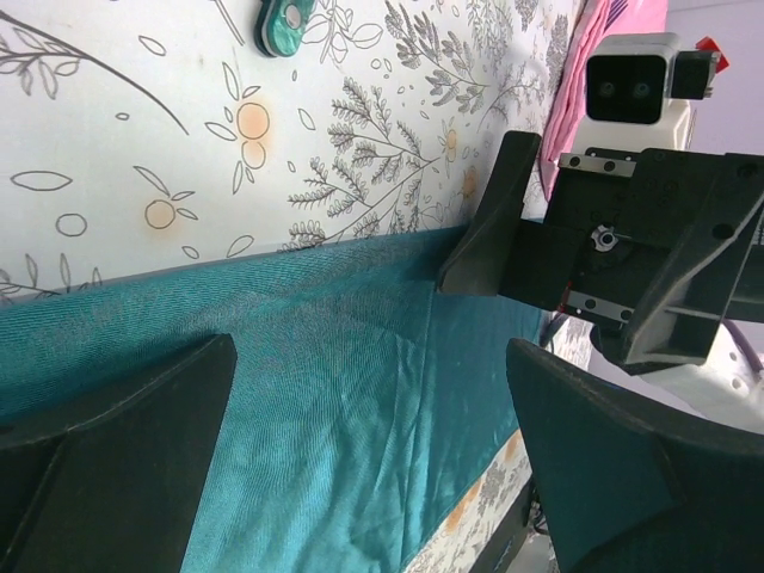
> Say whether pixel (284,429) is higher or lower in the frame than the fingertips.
Lower.
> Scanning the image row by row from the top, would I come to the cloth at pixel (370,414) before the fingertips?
No.
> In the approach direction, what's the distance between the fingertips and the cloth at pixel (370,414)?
About 0.023 m.
